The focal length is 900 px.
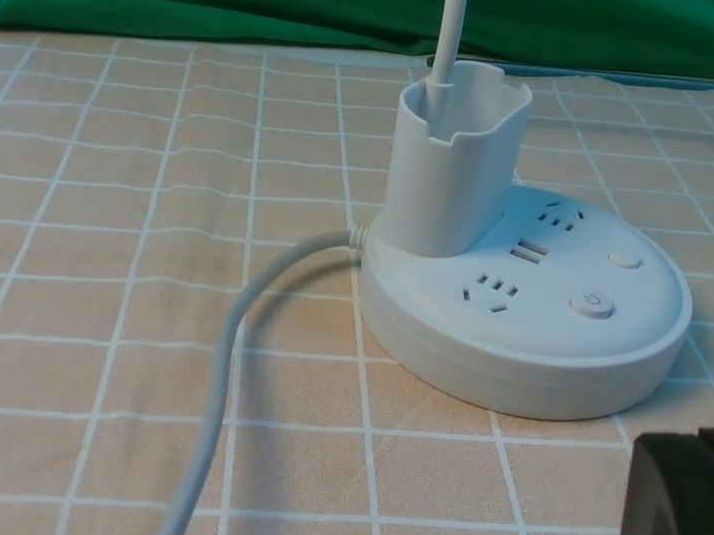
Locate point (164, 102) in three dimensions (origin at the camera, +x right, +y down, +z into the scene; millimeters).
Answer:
(-118, -101, 555)

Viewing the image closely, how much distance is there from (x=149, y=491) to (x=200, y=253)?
0.476 ft

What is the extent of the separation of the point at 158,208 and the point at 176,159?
0.05m

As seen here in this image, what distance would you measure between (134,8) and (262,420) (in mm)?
397

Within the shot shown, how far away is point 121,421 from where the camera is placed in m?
0.33

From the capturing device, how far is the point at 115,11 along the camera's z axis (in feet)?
2.06

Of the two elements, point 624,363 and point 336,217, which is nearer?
point 624,363

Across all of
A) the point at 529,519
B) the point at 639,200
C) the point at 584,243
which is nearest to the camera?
the point at 529,519

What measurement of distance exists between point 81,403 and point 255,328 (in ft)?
0.26

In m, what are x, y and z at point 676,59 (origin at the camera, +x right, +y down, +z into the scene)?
(0.227, -0.148, 0.647)

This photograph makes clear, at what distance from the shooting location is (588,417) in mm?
351

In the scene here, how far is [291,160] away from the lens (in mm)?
508

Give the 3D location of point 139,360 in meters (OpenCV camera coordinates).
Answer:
(-0.086, 0.037, 0.357)

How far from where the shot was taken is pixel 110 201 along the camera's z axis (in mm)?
452

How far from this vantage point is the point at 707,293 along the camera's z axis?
43.6cm

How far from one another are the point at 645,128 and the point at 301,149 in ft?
0.76

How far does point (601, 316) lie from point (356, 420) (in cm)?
10.4

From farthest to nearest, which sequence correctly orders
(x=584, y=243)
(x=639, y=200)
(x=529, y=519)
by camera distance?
(x=639, y=200), (x=584, y=243), (x=529, y=519)

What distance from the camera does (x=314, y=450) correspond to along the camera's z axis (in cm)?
32.5

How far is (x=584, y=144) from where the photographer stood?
55.9 cm

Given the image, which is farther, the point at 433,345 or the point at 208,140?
the point at 208,140

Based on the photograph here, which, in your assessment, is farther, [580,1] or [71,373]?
[580,1]

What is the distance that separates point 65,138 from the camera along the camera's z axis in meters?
0.50
